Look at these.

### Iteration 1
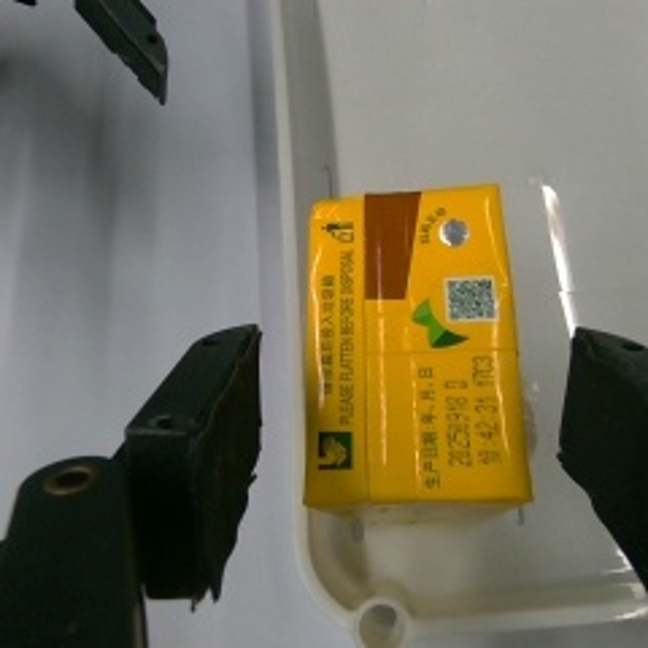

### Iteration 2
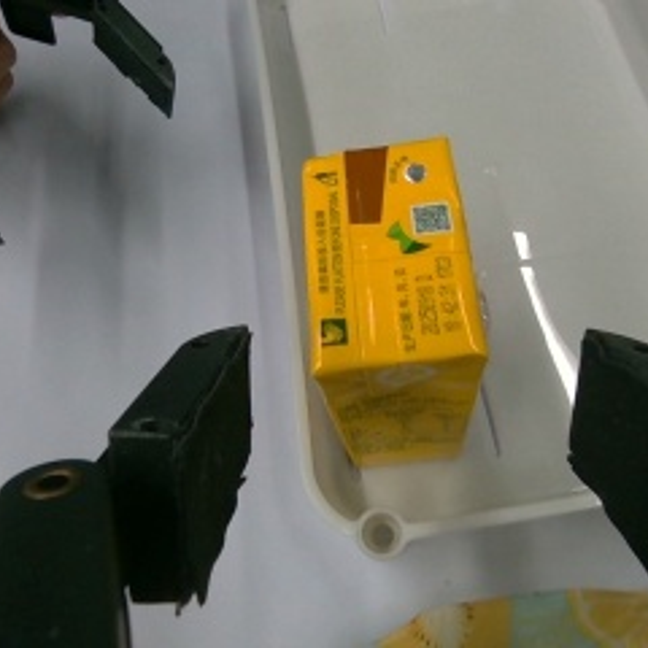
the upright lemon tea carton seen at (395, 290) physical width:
4.1 cm
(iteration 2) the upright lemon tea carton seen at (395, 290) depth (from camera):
14.0 cm
